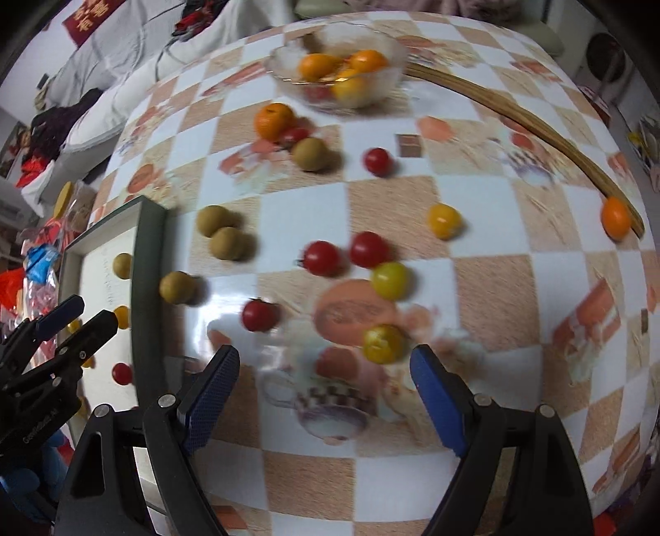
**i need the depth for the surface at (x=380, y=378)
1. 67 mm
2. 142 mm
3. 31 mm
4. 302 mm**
2.

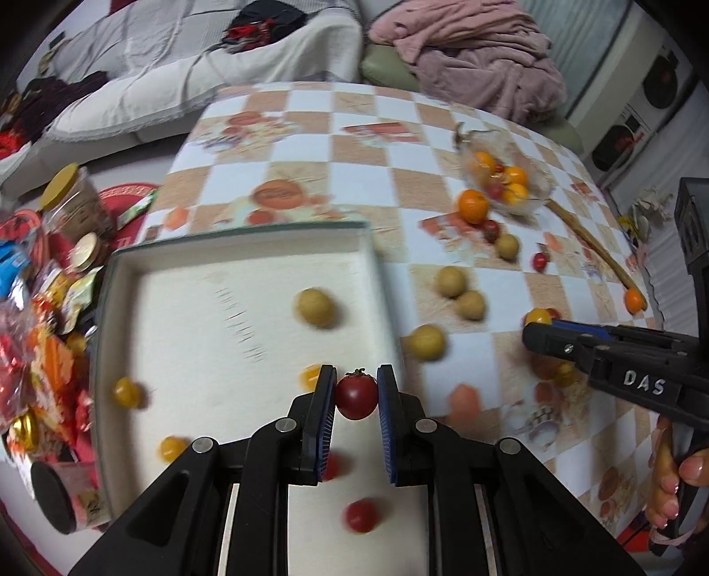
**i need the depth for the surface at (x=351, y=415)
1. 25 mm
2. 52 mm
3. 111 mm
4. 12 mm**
3.

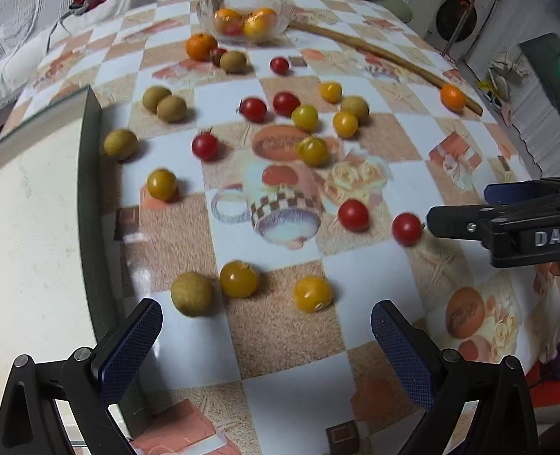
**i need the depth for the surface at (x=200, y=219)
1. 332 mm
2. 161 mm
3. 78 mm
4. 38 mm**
2.

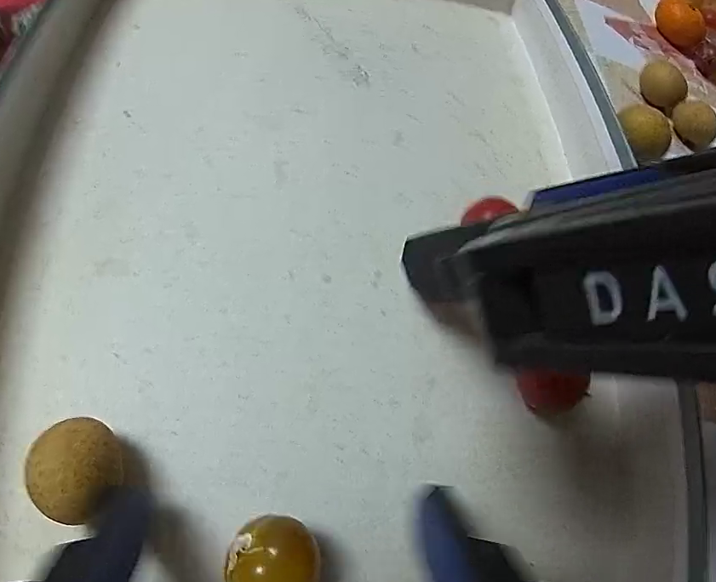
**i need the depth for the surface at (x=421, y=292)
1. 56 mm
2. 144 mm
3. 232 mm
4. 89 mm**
2.

